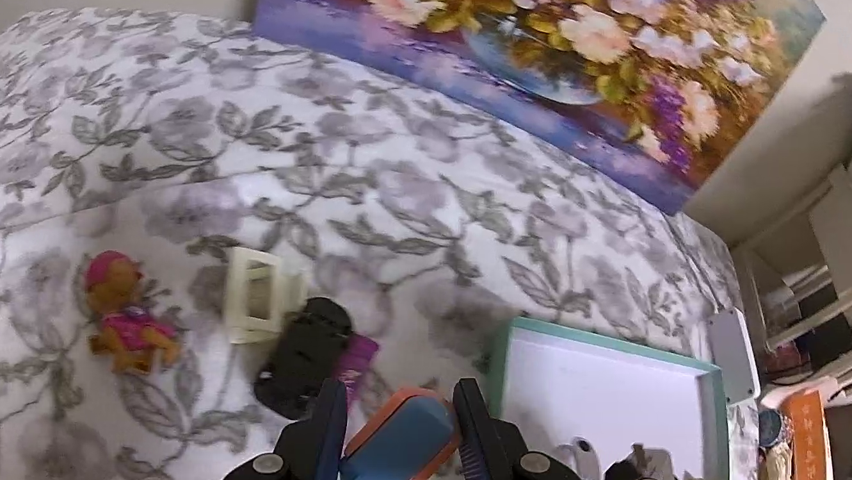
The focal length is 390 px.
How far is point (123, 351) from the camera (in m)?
0.181
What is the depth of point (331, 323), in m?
0.229
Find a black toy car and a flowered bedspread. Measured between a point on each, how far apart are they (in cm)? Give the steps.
Black toy car: pixel (306, 354), depth: about 21.4 cm
Flowered bedspread: pixel (79, 156), depth: about 24.2 cm
Gap across the image: about 26.8 cm
Depth gap = 24.2 - 21.4 = 2.8 cm
Straight-line distance = sqrt(gap across the image^2 + depth gap^2) = sqrt(26.8^2 + 2.8^2) = 26.9 cm
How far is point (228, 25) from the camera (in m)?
0.362
